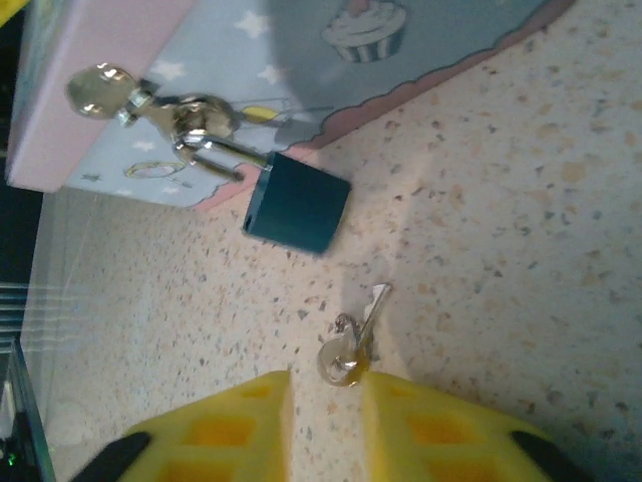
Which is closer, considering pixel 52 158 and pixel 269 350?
pixel 52 158

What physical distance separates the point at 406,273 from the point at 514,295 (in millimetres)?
27

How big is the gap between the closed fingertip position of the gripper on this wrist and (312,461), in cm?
3.8

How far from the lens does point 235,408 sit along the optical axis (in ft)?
0.238

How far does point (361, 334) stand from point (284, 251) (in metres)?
0.044

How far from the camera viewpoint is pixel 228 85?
0.306 feet

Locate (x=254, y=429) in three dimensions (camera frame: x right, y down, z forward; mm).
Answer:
(-12, 31, 66)

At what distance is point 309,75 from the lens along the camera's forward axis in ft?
0.305

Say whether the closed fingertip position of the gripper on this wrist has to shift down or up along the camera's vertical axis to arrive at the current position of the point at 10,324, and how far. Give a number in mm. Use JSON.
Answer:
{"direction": "down", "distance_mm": 98}

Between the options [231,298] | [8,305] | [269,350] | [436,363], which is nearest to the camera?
[436,363]

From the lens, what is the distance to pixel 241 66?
88mm

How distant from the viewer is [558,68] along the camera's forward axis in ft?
0.258

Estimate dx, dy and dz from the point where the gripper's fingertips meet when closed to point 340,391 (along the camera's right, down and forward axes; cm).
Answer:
(0.4, 0.7, 1.9)

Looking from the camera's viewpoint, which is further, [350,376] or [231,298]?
[231,298]

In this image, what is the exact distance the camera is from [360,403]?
0.106 m

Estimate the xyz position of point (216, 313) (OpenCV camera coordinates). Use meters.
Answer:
(-0.045, 0.029, 0.168)

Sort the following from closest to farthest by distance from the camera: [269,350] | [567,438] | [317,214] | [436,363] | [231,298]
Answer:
[567,438] → [436,363] → [317,214] → [269,350] → [231,298]

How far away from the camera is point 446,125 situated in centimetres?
9.6

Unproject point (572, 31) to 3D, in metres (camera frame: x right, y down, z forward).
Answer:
(0.050, -0.043, 0.077)

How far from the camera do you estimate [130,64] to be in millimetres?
80

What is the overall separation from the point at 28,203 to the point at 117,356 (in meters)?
0.539

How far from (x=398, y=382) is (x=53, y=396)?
1.414 ft

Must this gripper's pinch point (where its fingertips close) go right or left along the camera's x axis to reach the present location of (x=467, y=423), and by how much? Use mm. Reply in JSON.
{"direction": "right", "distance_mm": 24}

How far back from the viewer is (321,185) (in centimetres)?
11.2

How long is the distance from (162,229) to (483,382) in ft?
0.630

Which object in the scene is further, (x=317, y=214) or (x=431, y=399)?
(x=317, y=214)

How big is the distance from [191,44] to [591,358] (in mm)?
97
